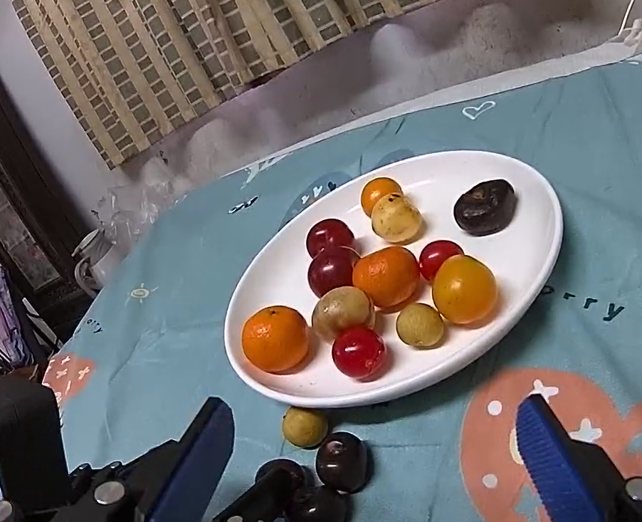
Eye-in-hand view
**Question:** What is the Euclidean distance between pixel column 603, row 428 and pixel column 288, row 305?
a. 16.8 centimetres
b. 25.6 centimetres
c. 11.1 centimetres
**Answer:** b

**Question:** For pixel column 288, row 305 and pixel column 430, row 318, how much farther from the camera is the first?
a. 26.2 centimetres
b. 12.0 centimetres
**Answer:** b

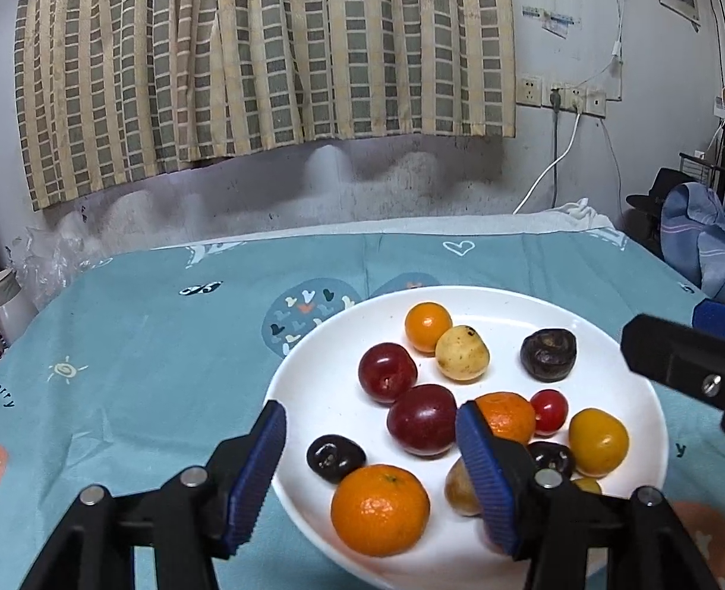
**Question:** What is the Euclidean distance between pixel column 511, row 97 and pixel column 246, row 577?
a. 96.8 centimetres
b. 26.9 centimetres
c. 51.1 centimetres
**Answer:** a

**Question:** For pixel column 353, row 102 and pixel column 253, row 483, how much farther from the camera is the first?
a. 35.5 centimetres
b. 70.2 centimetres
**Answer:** b

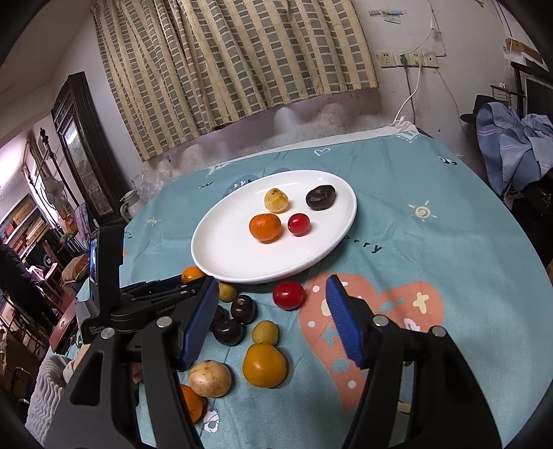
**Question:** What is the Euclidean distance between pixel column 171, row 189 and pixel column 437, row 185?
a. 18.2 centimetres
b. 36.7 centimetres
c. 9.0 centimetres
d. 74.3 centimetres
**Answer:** d

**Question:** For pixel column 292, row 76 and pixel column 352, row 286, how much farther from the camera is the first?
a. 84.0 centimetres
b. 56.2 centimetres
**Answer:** b

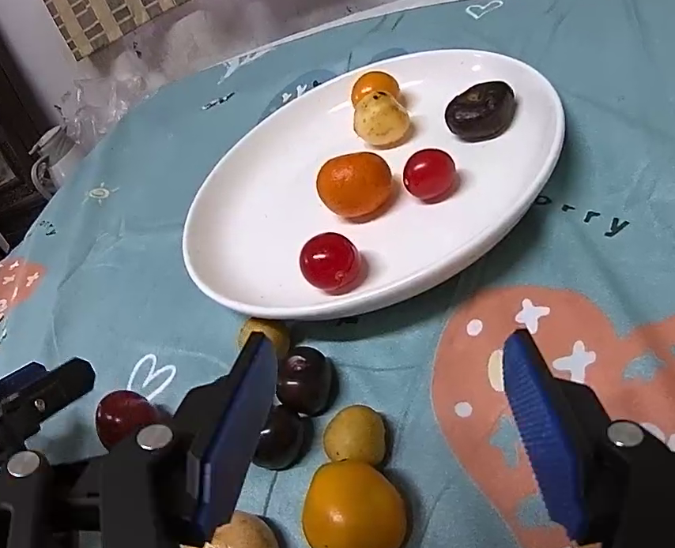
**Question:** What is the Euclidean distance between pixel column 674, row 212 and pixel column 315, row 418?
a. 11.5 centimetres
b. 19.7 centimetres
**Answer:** b

